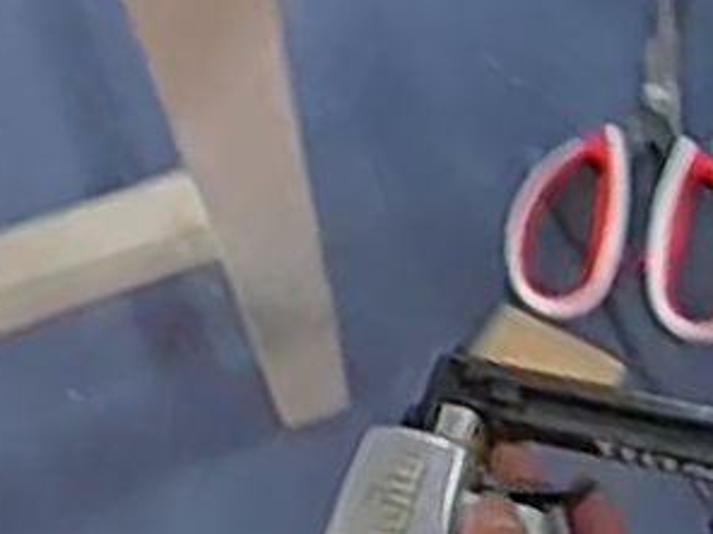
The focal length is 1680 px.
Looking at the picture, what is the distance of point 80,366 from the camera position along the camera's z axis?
747 mm

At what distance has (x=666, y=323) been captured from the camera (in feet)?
2.435

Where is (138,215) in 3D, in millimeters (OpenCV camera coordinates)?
(-70, -17, 556)

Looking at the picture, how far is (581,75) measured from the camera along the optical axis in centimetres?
81.2

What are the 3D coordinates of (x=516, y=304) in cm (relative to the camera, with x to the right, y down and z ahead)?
(7.2, 1.7, 75.8)

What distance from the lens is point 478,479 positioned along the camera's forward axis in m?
0.561

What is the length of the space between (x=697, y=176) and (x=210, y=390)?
241mm

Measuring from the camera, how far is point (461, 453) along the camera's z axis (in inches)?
22.17

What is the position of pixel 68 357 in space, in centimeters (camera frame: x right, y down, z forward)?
(-12.4, 4.0, 74.7)

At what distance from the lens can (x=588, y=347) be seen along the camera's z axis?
742 millimetres

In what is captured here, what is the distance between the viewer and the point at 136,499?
0.734 meters

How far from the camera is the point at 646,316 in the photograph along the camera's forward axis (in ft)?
2.447

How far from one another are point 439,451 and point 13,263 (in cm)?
15.2

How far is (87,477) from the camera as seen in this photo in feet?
2.421

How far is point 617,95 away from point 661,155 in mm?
46

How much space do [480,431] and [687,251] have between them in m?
0.223
